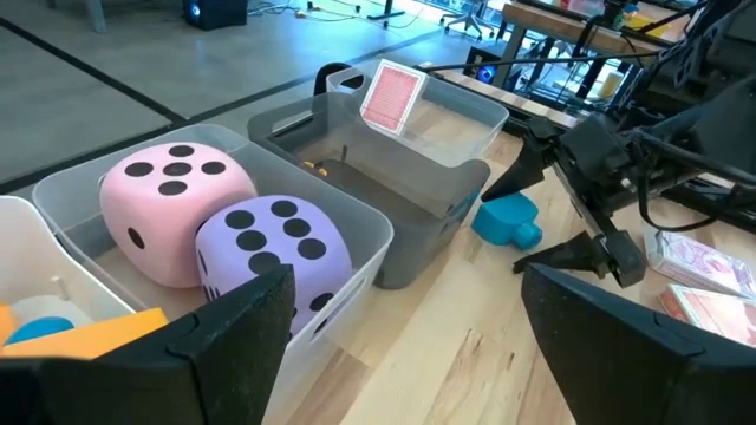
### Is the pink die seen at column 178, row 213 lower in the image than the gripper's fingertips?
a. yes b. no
b

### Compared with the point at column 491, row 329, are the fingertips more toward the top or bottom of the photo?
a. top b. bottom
a

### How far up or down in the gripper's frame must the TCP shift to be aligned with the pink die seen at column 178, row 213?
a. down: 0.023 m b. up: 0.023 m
a

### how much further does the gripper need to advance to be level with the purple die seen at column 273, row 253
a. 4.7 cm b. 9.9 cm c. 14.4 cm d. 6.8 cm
b

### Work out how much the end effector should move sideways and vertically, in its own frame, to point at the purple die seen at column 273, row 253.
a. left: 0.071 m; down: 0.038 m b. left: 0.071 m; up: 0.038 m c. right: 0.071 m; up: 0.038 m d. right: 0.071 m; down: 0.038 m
a

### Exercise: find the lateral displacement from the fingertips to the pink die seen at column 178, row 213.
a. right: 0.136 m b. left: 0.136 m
b

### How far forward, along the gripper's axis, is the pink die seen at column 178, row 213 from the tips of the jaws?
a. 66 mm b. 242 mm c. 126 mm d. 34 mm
c

